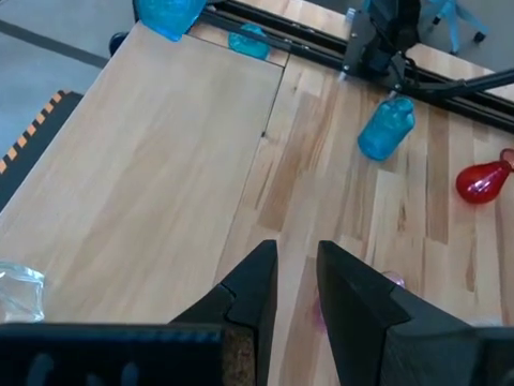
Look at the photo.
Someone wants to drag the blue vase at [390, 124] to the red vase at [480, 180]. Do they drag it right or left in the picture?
right
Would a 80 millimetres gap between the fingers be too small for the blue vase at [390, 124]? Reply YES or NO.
NO
